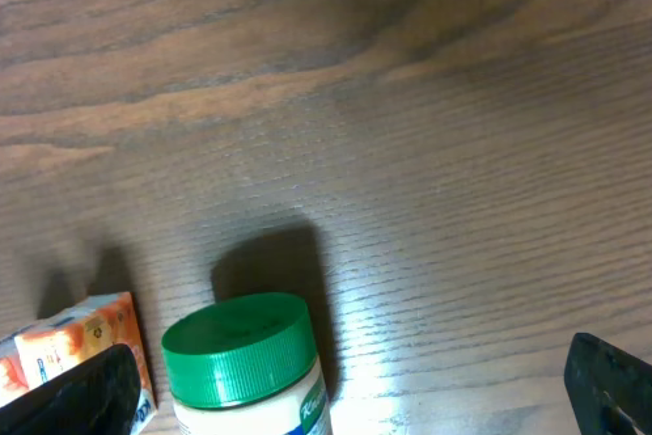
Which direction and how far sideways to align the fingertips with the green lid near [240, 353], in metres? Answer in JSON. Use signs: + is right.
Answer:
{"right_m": -0.04}
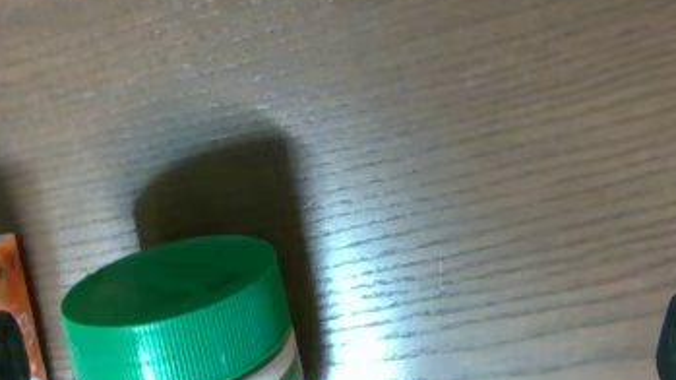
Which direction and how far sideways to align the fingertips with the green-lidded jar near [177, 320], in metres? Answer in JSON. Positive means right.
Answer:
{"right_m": -0.04}
